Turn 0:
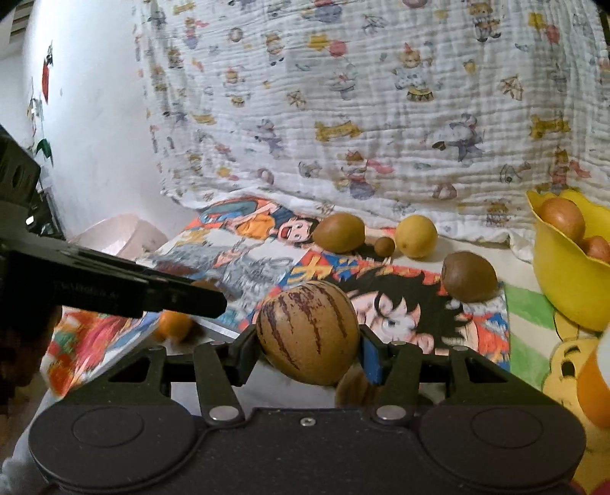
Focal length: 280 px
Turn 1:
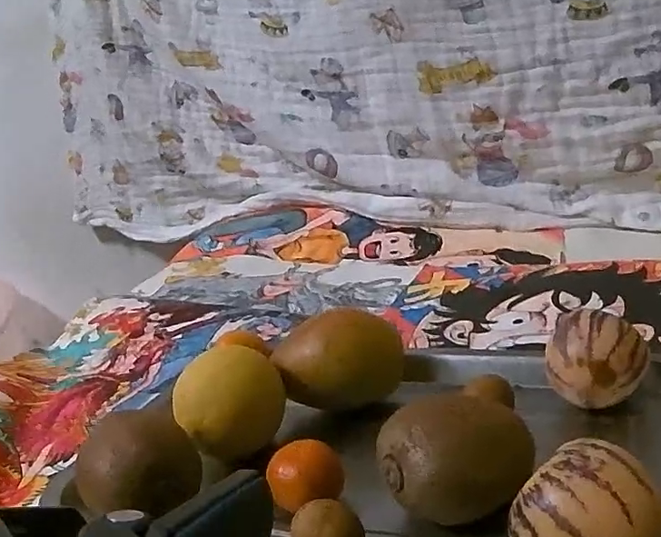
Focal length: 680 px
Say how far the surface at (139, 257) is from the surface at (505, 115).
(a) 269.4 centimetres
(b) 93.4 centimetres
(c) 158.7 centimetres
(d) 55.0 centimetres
(d)
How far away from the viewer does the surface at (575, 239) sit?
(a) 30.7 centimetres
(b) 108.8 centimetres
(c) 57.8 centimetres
(c)
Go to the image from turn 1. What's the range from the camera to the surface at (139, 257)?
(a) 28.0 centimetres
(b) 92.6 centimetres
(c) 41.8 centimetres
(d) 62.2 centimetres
(b)
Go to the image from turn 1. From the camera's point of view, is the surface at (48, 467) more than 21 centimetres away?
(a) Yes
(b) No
(a)
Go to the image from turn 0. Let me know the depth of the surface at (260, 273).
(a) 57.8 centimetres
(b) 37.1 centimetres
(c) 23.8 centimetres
(b)
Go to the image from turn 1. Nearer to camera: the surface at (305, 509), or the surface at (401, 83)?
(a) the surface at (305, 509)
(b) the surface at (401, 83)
(a)
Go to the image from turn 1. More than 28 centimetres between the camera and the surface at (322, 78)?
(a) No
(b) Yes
(b)
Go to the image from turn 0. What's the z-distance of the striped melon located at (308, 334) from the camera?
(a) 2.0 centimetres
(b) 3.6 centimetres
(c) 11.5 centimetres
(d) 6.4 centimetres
(c)
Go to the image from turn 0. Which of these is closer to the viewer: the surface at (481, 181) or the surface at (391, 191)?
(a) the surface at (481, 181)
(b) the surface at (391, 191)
(a)
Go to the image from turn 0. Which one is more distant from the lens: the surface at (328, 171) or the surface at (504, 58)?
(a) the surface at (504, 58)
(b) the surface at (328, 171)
(b)
